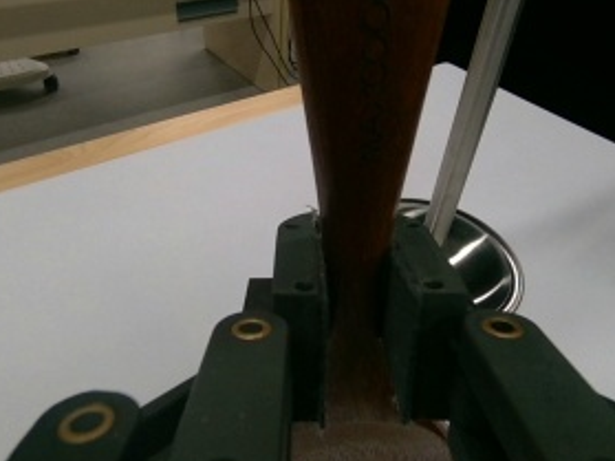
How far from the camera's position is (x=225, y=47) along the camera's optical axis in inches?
78.73

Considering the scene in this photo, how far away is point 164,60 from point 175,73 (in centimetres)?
14.2

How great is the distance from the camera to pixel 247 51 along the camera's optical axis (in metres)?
1.872

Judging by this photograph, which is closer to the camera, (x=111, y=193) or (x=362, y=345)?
(x=362, y=345)

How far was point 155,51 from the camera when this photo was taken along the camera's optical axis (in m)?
2.108

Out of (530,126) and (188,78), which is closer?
(530,126)

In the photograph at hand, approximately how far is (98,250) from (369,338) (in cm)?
31.1

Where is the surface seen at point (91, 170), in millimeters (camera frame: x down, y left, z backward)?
(-55, 199, -434)

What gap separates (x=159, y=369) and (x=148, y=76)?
1884mm

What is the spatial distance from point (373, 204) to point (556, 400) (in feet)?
0.130

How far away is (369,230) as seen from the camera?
8.6 centimetres

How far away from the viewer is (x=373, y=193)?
0.264ft

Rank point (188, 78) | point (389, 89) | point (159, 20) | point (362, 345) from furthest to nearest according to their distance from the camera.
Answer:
1. point (188, 78)
2. point (159, 20)
3. point (362, 345)
4. point (389, 89)

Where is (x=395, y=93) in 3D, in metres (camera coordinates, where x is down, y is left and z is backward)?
(-0.020, -0.013, -0.069)

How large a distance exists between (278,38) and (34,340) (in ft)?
5.290

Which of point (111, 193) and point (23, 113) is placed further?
point (23, 113)

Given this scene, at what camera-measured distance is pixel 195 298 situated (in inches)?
13.07

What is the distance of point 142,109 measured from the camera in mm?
1741

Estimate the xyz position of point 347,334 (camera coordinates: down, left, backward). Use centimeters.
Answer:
(2.1, -0.8, -9.9)

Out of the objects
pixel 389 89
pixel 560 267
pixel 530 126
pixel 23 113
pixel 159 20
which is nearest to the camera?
pixel 389 89

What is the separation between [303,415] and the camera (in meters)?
0.083

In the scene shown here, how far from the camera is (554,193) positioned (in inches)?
17.96

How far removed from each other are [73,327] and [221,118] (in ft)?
1.038
